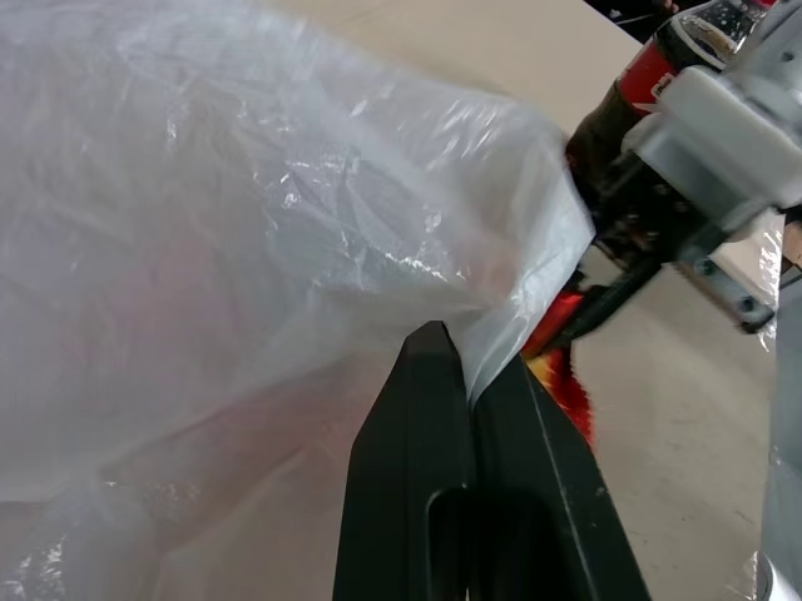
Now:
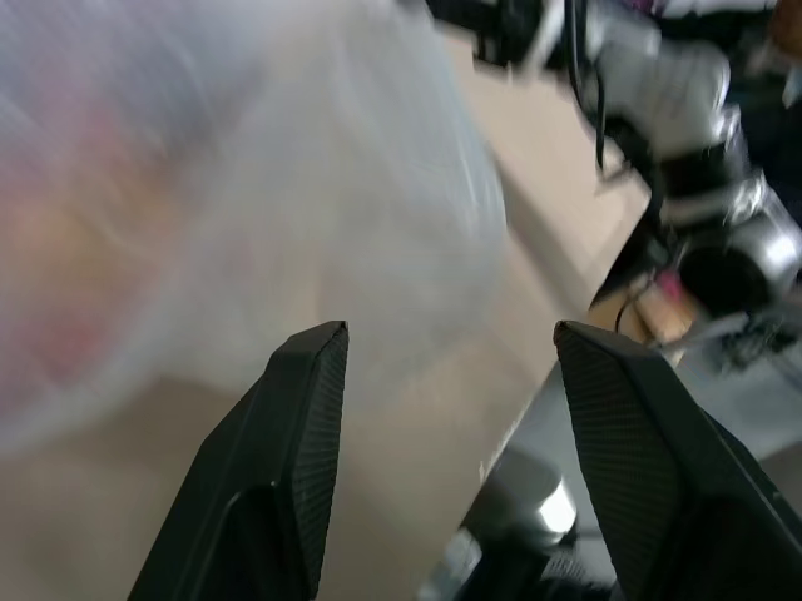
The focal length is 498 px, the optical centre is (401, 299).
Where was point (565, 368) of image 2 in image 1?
on the gripper
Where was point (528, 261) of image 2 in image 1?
[700, 367]
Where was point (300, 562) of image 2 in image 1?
on the gripper
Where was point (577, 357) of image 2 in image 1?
on the gripper
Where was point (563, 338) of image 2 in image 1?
on the gripper
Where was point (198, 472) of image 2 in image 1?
on the gripper
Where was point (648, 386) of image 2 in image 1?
on the gripper
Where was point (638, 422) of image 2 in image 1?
on the gripper
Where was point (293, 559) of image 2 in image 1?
on the gripper
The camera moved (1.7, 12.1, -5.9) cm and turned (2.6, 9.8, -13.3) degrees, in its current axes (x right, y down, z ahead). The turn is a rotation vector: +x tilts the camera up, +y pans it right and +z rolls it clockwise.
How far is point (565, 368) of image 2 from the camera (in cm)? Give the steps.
Same point in image 1: it moves with the camera, so can't triangulate
Estimated depth ≈ 9.9 cm
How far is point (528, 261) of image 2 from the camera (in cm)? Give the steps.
Same point in image 1: (700, 367)
Lens distortion: small
Without the rotation = (700, 367) rotated by (-2.6, -9.8, 13.3) degrees = (573, 437)
Shift in y = 437 - 261 = 176 px
Pixels from centre = 437 - 299 = 138 px
Depth = (focal length × move down - pixels from centre × move ahead) / shift = (498 × 12.1 - 138 × (-5.9)) / 176 = (6025.8 - (-814.2)) / 176 = 6840 / 176 = 38.9 cm
